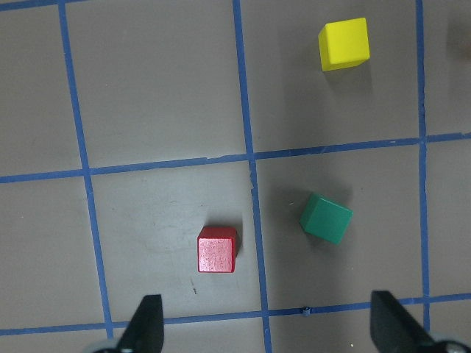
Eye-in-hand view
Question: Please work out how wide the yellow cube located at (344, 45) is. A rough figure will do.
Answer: 0.06 meters

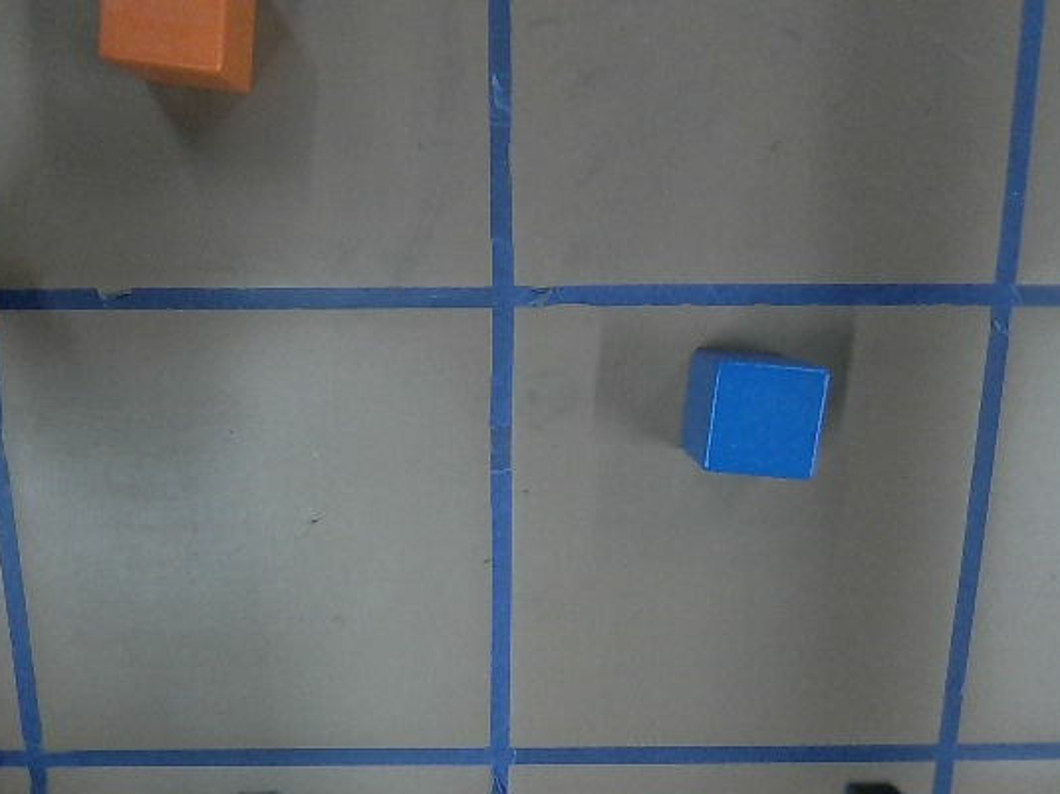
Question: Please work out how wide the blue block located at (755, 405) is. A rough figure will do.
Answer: 0.06 meters

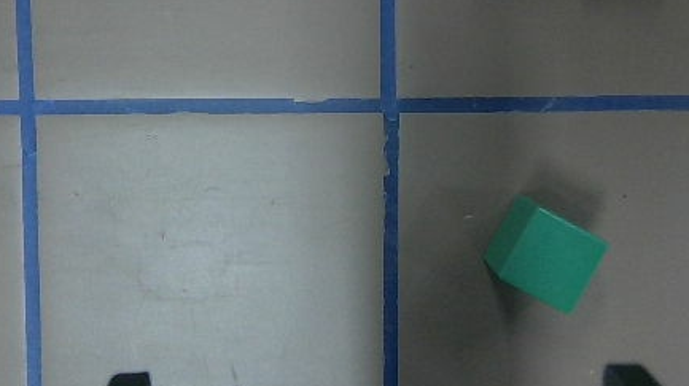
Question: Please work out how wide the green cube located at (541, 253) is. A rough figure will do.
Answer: 0.06 meters

